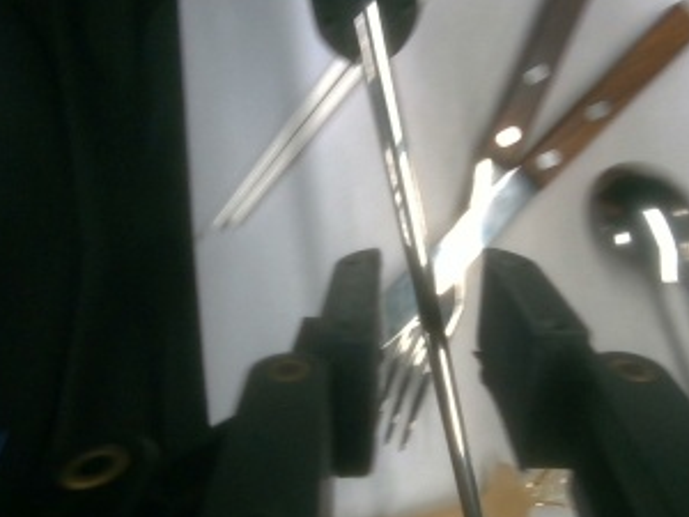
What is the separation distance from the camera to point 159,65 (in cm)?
23.6

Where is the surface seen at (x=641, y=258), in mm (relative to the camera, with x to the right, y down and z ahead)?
(115, 0, 183)

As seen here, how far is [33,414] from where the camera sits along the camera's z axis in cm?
22.4

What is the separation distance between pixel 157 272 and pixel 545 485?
0.183 meters

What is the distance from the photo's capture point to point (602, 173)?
0.185 metres

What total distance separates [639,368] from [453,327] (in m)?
0.115

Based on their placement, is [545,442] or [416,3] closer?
[545,442]

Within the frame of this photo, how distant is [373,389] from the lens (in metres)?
0.077

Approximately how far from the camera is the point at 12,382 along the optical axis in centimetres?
21.9

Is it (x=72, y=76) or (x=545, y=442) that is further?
(x=72, y=76)

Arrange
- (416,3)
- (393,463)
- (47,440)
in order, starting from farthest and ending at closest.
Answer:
(47,440), (393,463), (416,3)

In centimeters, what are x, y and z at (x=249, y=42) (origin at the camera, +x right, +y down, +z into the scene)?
(-3.5, -8.1, 19.0)

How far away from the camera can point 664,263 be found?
181 mm

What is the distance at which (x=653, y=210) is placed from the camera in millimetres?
177

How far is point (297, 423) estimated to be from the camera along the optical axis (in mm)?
61

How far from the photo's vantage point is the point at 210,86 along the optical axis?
0.189 metres

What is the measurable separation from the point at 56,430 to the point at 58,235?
85mm

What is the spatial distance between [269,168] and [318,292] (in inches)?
1.92

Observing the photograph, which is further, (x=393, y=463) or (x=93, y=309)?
(x=93, y=309)

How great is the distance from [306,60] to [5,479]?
0.214 metres

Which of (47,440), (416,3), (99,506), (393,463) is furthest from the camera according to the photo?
(47,440)

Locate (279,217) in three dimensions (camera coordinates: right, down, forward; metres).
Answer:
(-0.023, -0.015, 0.184)

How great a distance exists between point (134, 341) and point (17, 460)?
6.7cm
